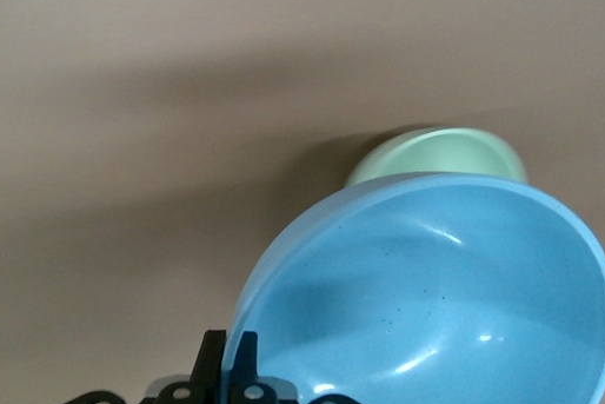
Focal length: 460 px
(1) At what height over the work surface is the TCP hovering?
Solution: Approximately 0.188m
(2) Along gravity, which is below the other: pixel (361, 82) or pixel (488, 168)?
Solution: Pixel (361, 82)
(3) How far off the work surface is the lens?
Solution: Approximately 0.317m
